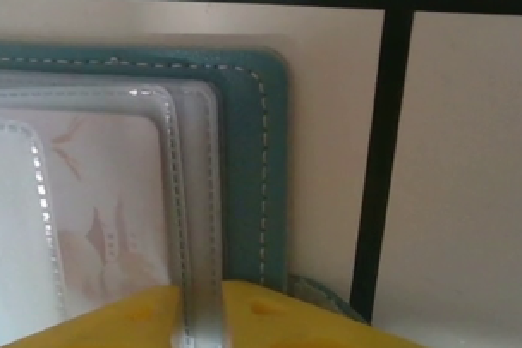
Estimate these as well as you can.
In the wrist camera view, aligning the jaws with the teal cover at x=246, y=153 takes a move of 0.7 centimetres right and 3.0 centimetres up.
